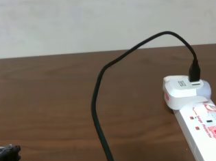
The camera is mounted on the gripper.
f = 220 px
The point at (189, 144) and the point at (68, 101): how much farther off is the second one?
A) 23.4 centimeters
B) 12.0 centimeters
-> B
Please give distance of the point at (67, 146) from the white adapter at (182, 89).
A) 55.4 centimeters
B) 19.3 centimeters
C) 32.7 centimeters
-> B
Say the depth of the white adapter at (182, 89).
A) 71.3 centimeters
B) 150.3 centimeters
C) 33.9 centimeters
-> C
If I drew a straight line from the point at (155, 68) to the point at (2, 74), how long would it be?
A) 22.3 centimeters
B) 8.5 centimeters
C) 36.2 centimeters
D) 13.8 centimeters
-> C
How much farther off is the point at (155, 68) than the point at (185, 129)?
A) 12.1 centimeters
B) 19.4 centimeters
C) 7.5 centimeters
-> B
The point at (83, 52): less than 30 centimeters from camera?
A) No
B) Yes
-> A
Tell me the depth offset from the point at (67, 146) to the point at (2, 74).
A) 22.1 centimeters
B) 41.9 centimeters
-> A
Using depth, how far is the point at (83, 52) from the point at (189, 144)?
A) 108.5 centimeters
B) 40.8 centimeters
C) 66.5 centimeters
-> B
